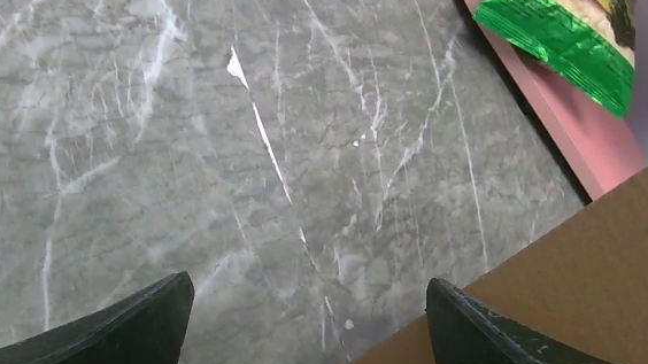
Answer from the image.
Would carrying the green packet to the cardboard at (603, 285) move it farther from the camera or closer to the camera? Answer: closer
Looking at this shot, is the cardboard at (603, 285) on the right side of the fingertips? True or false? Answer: True
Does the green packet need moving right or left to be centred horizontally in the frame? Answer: left
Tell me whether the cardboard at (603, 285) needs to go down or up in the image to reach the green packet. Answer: up
